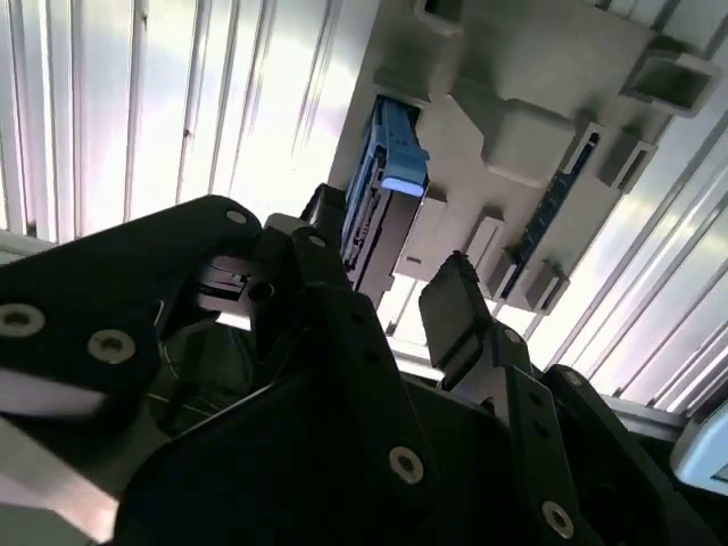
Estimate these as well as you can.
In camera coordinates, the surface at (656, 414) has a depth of 45.7 centimetres.
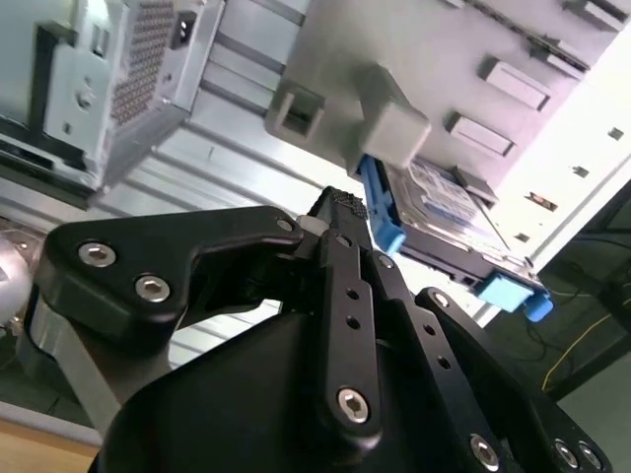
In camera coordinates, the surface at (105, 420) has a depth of 6.3 centimetres.
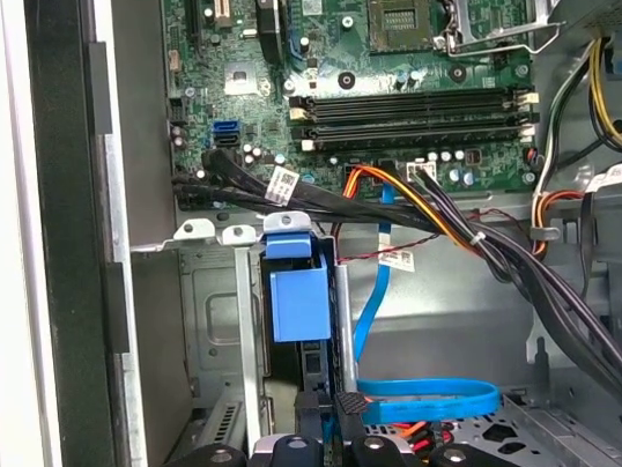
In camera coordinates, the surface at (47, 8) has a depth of 14.9 centimetres.
